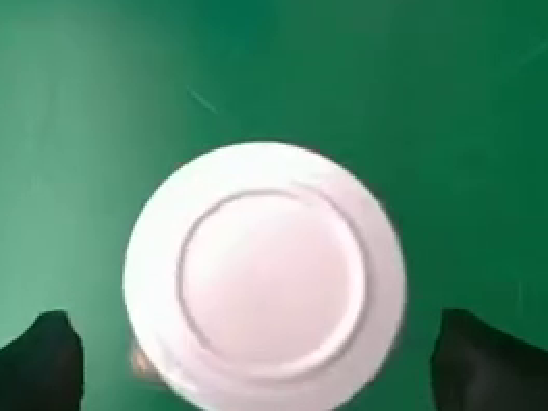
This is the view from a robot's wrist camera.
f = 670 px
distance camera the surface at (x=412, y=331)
~8.6 inches

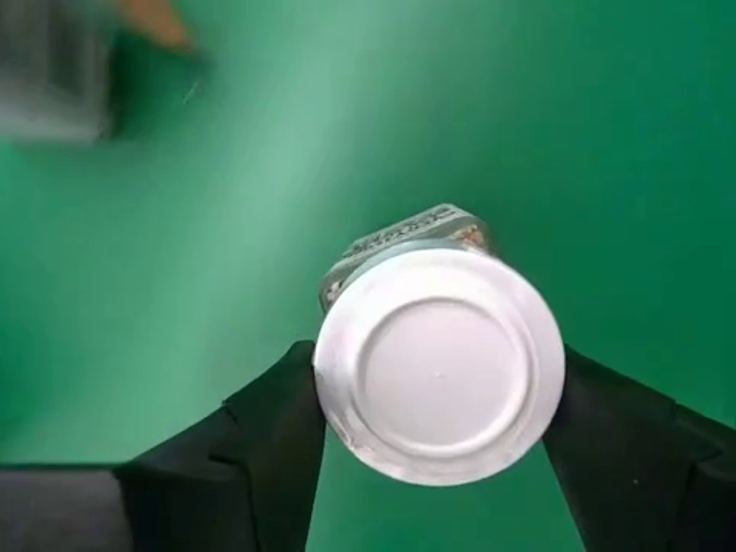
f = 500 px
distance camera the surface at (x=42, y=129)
~6.2 inches

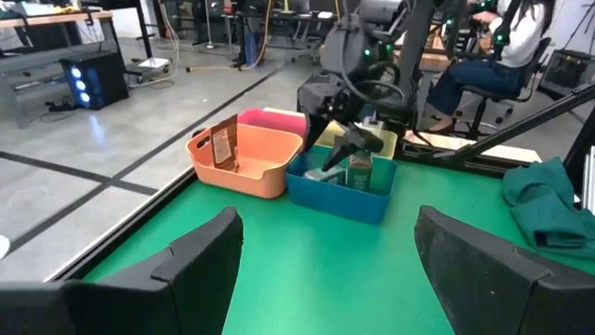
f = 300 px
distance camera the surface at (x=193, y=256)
~2.7 inches

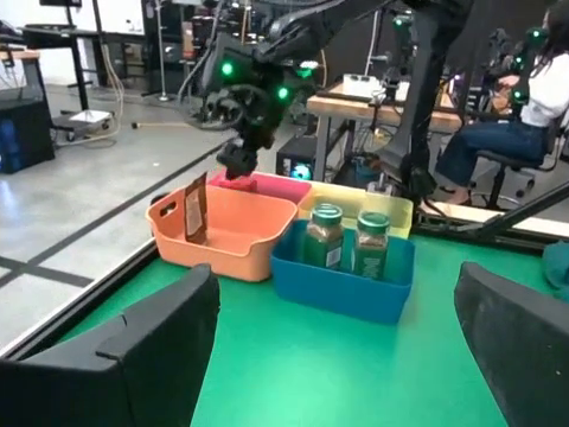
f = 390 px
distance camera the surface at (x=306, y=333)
~19.1 inches

